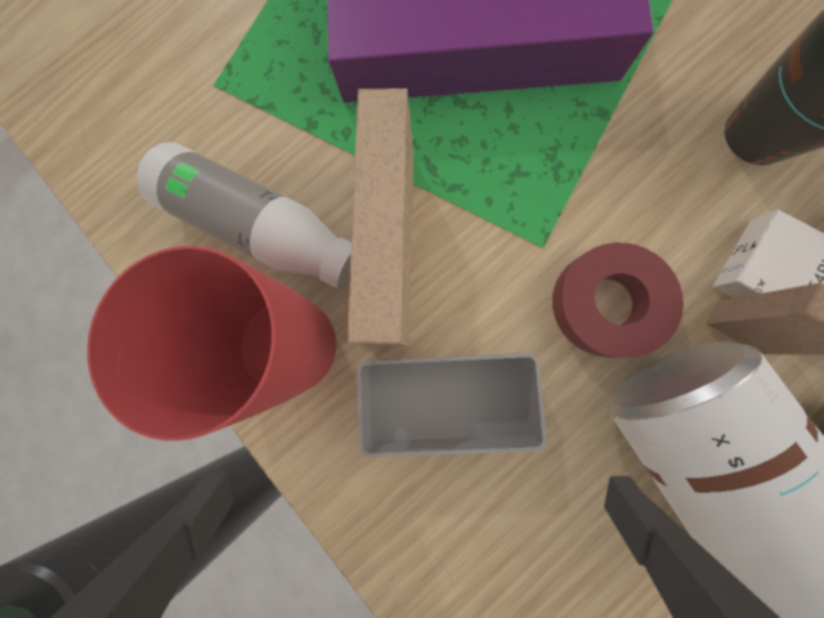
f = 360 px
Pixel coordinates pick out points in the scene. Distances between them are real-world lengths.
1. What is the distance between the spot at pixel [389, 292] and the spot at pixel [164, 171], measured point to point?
approximately 0.162 meters
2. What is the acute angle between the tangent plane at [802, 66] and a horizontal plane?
approximately 83°
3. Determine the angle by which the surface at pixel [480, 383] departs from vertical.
approximately 90°
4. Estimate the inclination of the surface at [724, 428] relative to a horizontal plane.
approximately 20°
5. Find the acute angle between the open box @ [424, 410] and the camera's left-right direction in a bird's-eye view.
approximately 3°
